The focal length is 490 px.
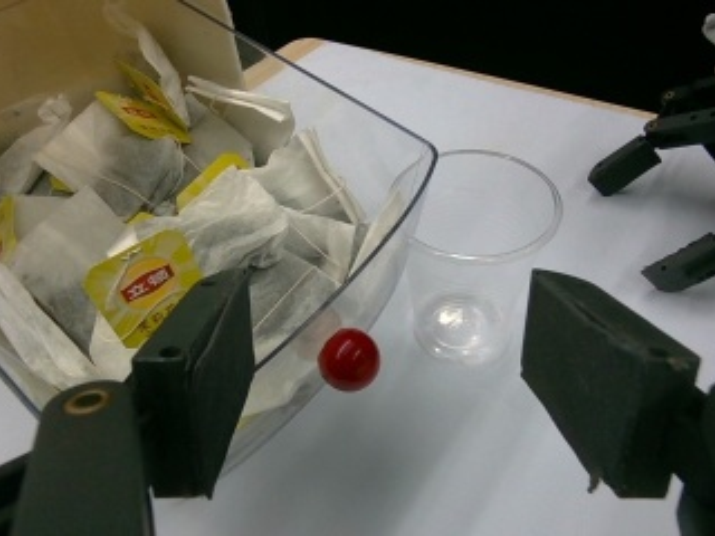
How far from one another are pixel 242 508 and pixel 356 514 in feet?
0.169

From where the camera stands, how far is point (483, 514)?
205 millimetres

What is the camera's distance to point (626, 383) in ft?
0.230

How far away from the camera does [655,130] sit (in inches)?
11.82

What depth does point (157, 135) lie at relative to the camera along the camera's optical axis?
0.168 m

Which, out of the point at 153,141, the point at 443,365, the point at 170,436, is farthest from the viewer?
the point at 443,365

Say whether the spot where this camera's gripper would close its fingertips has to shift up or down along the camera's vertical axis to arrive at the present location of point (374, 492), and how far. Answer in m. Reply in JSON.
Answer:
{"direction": "down", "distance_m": 0.094}

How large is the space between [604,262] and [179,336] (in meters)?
0.281

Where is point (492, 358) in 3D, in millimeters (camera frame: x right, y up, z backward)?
(71, -47, -255)

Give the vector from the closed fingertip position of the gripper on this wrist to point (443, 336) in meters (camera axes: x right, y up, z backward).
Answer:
(0.036, -0.029, -0.138)

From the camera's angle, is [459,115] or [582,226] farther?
[459,115]

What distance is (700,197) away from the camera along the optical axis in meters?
0.322

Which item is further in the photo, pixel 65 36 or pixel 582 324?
pixel 65 36

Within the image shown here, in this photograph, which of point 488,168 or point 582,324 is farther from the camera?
point 488,168

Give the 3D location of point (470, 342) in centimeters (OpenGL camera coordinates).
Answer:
(5.9, -3.9, -25.5)

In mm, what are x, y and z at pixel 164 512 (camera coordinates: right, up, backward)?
(-88, -111, -217)

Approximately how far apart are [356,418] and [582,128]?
298 mm

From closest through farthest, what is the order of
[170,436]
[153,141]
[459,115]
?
[170,436], [153,141], [459,115]

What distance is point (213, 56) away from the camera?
0.181m

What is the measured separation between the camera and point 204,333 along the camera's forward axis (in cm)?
7.5

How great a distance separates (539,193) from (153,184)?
0.157m

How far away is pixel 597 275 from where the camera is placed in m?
0.286

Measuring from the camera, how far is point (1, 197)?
16.1 centimetres

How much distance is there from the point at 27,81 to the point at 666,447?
0.219 metres

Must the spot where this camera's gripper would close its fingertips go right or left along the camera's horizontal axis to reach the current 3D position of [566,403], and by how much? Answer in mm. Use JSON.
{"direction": "right", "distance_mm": 28}

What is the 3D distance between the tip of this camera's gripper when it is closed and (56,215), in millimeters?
109

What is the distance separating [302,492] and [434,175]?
160mm
